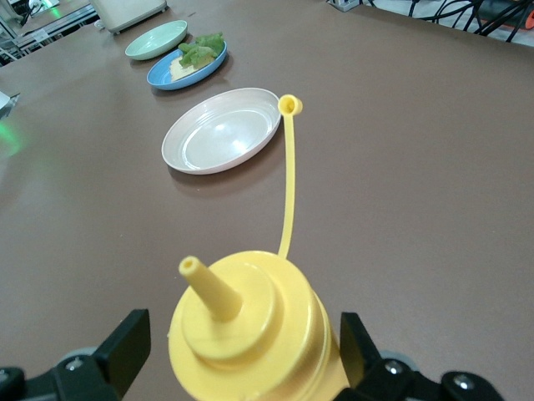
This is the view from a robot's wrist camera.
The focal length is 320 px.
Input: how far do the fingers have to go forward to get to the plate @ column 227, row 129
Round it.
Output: about 15 inches
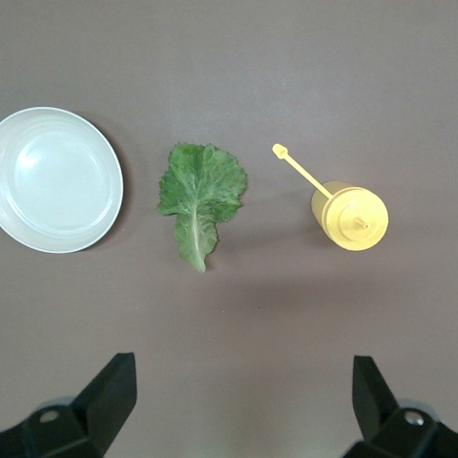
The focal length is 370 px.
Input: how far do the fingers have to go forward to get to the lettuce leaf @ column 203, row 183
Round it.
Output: about 14 inches
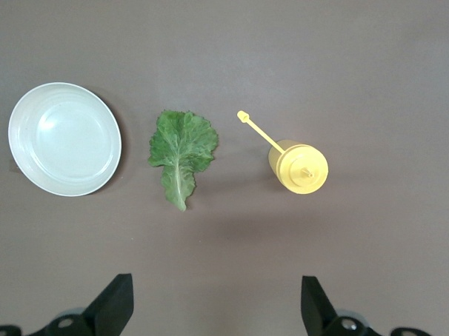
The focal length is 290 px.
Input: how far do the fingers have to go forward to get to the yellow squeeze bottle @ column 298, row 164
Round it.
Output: about 8 inches
